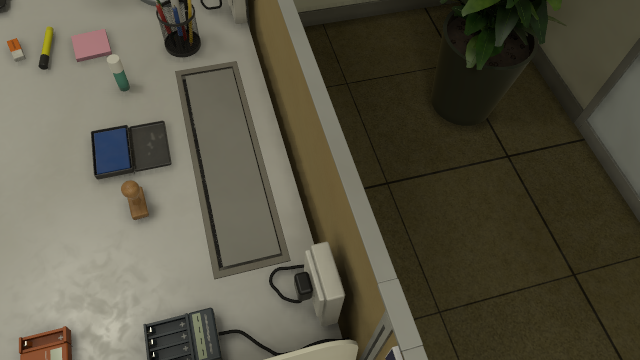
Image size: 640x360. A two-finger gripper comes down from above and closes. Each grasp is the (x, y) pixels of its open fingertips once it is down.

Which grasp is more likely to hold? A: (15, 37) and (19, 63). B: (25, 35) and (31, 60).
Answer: A

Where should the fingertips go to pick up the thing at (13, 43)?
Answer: [[5, 54], [27, 47]]

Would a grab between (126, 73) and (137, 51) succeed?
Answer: No

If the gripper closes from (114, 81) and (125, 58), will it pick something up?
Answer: Yes

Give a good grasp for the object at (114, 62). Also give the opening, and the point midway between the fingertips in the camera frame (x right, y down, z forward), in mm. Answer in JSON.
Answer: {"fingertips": [[106, 72], [128, 66]], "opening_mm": 46, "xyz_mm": [-420, -230, 1071]}

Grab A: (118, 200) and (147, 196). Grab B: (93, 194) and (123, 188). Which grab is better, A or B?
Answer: A

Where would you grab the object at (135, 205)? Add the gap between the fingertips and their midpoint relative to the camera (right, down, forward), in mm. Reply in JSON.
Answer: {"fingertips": [[118, 198], [147, 191]], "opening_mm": 51, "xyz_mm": [-338, 26, 934]}

